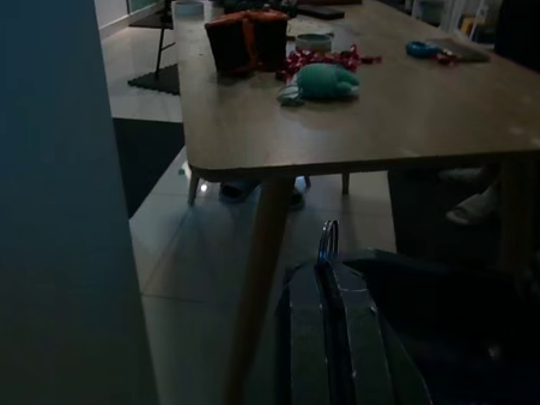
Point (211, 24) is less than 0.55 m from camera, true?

No

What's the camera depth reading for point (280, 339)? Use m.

Approximately 0.079 m

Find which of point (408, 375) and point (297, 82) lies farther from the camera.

Point (297, 82)

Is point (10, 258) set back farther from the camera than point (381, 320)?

Yes

